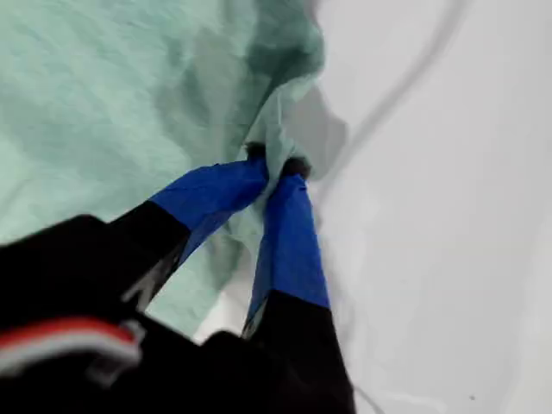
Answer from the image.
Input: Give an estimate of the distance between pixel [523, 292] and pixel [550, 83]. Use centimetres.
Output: The distance is about 10.3 cm.
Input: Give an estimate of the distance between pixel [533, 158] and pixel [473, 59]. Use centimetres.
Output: The distance is about 5.2 cm.
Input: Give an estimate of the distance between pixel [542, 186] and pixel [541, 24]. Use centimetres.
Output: The distance is about 6.9 cm.
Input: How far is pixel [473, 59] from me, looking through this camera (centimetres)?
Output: That's 17.5 cm.
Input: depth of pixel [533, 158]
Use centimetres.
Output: Depth: 18.7 cm.
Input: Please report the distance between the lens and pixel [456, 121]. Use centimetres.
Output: 18.7 cm.
